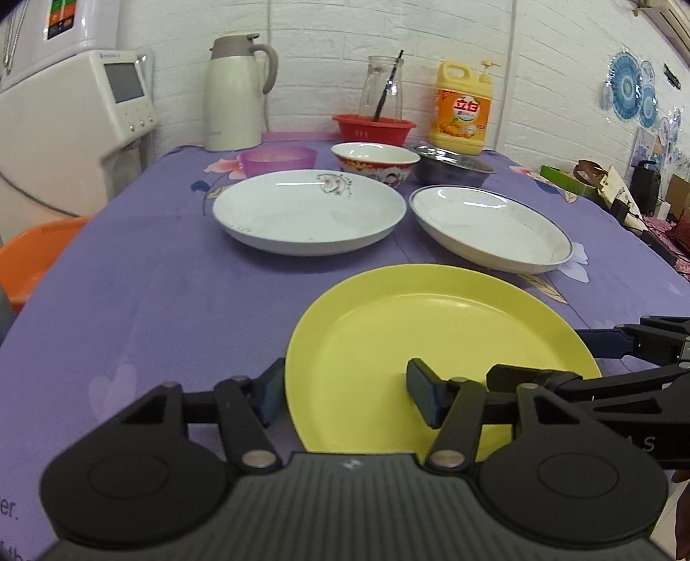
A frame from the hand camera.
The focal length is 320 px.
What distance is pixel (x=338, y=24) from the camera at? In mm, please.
Close to 585 millimetres.
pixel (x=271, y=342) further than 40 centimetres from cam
No
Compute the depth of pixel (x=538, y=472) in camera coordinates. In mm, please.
Its depth is about 49 millimetres.
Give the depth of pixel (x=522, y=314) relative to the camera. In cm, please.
Roughly 20.8 centimetres from the viewpoint.
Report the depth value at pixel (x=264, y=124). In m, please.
That's 0.700 metres.
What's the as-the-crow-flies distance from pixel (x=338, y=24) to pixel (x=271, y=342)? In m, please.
Just about 0.776 metres.
